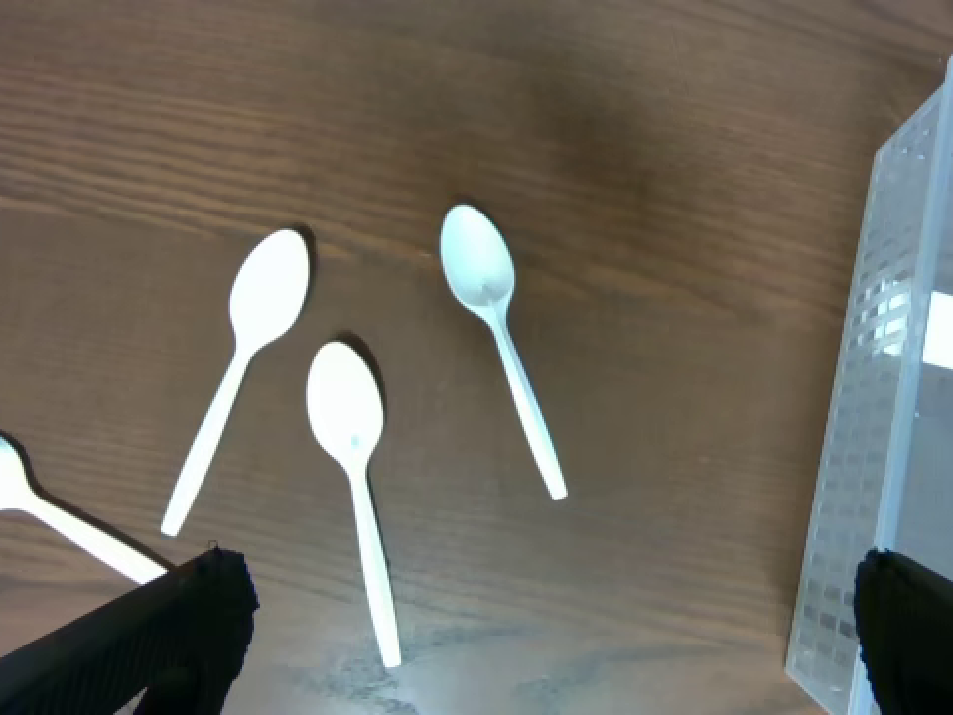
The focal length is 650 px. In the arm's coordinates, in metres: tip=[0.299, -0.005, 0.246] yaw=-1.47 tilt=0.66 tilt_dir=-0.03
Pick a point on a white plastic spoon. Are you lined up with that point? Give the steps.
White plastic spoon: pixel (271, 285)
Where the gripper would land if lowered straight down: (494, 514)
Offset right in the image ~ -0.123 m
Offset up in the image ~ 0.120 m
Image right, in the arm's axes = (cos(yaw), sin(yaw)) = (cos(-1.47), sin(-1.47)) = (0.101, -0.995)
Image up, in the arm's axes = (-sin(yaw), cos(yaw)) = (0.995, 0.101)
Move = offset right * image right + offset up * image up = -0.123 * (0.101, -0.995) + 0.120 * (0.995, 0.101) = (0.107, 0.135) m
Goal = tip + move = (0.299, -0.005) + (0.107, 0.135) = (0.406, 0.130) m
Distance to move = sqrt(0.107**2 + 0.135**2) = 0.172 m
Lined up (within 0.02 m)? 0.172 >= 0.02, so no
